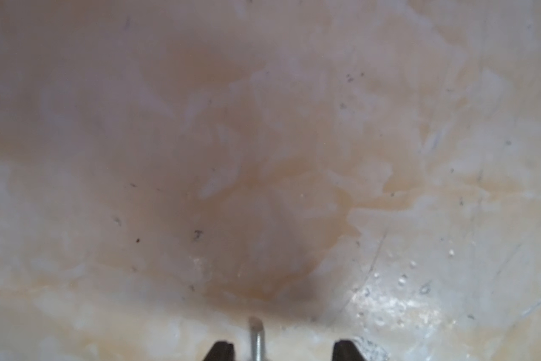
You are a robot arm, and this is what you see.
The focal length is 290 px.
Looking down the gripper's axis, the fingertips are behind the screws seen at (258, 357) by 1.7 centimeters.
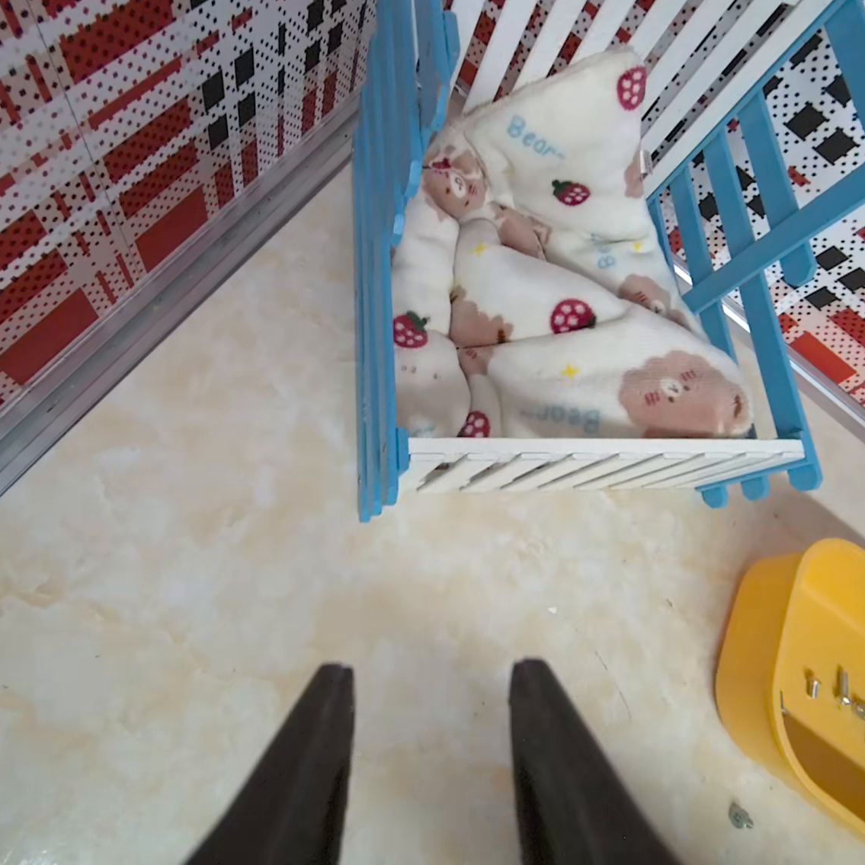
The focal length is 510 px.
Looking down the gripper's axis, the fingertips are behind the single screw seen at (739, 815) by 13.4 centimeters.
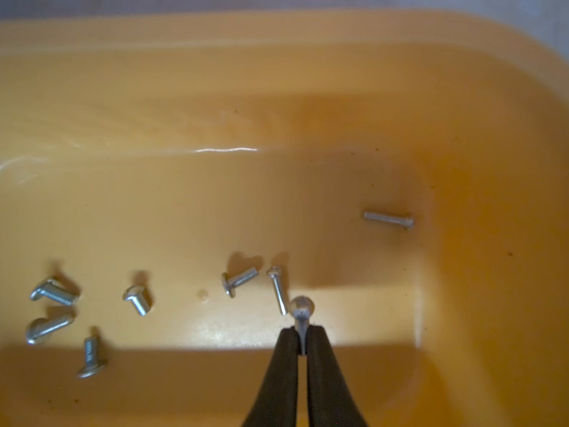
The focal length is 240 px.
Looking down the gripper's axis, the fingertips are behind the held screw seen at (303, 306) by 2.3 centimeters.
